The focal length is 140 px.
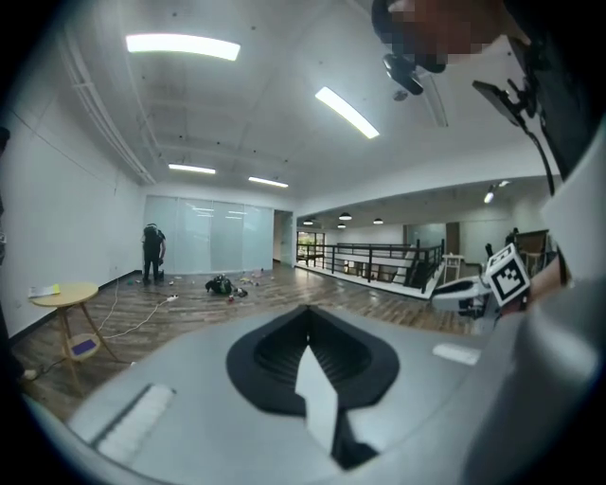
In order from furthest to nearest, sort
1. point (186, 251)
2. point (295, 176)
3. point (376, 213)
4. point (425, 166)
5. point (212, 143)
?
point (376, 213) → point (295, 176) → point (186, 251) → point (212, 143) → point (425, 166)

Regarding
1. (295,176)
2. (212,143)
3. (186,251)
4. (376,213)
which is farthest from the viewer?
(376,213)

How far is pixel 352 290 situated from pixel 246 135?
13.699 ft

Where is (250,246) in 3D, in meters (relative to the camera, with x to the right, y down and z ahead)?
(-1.692, 0.167, 4.384)

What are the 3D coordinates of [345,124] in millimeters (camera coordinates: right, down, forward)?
(829, -2370, 2391)

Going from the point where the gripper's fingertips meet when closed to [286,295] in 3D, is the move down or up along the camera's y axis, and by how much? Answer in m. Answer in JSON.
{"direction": "down", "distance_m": 0.958}

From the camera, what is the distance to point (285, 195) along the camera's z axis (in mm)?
5081

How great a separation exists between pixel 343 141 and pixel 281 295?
3620mm

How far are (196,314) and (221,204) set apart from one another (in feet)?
10.70

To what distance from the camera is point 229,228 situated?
4.02 metres

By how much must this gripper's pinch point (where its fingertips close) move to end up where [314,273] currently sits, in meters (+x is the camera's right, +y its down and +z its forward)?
(0.328, 0.946, 4.336)

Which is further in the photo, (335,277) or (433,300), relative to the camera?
(335,277)

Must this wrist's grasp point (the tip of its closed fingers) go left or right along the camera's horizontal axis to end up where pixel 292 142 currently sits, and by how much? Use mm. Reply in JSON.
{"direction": "left", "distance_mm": 299}

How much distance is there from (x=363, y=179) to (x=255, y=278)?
3.62m

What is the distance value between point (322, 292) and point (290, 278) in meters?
1.26

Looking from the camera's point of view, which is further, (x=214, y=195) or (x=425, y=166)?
(x=214, y=195)

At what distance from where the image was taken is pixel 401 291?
8.218ft

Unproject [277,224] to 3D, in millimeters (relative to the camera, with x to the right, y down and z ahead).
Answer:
(-1113, -703, 6033)

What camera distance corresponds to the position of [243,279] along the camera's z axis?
339.6 cm

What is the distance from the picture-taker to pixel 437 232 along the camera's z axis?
4.86 m

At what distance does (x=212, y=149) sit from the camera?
2825mm

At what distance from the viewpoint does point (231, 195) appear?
4022mm

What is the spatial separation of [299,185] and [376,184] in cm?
309.8

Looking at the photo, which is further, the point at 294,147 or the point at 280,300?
the point at 294,147

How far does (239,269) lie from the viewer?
163.69 inches

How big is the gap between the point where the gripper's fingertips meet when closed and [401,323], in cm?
218.7

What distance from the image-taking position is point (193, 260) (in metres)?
3.42
